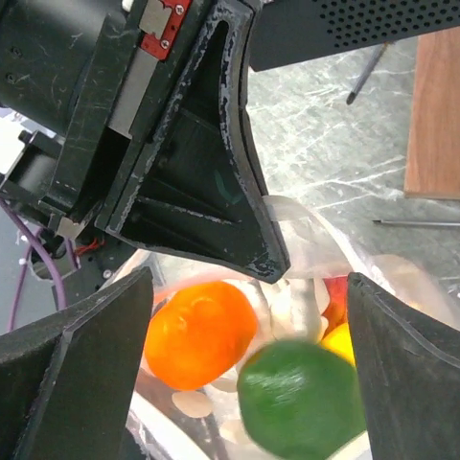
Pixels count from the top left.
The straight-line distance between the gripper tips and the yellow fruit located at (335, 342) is 14.3 cm.
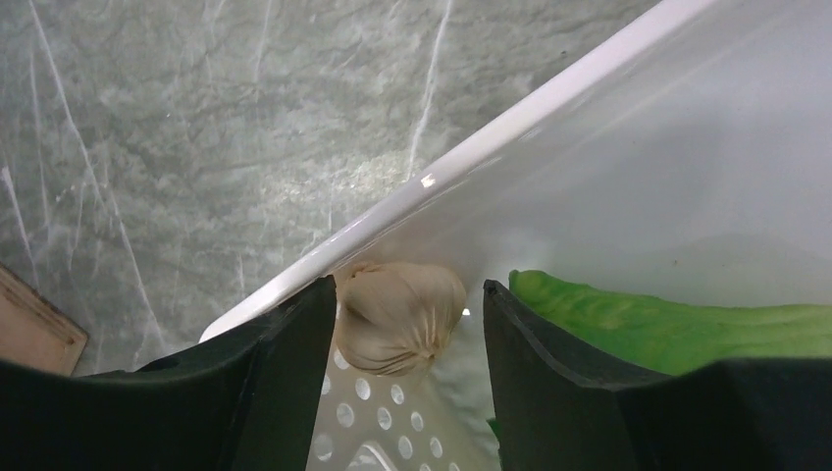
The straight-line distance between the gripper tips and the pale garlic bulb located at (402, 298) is 0.5 cm.
